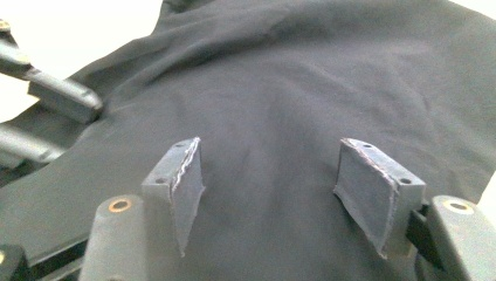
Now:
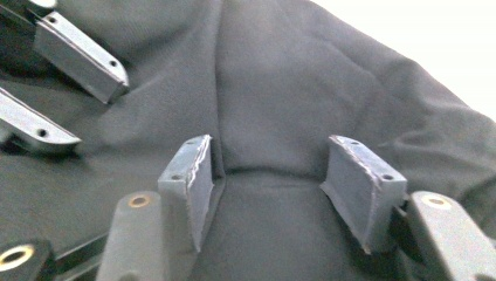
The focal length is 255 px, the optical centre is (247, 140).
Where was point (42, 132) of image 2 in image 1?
moved
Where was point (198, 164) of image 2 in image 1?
moved
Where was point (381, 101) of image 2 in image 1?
[306, 161]
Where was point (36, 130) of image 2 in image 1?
moved
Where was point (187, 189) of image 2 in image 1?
moved
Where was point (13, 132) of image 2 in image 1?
moved
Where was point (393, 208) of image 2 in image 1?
on the gripper
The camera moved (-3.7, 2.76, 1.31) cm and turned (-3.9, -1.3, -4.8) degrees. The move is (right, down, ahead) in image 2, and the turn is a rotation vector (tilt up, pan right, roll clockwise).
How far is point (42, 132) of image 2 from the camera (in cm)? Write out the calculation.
Match in image 1: it moved, so can't triangulate
Depth by eye ≈ 10.3 cm
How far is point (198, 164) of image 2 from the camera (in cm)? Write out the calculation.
Match in image 1: it moved, so can't triangulate
Depth by eye ≈ 7.9 cm
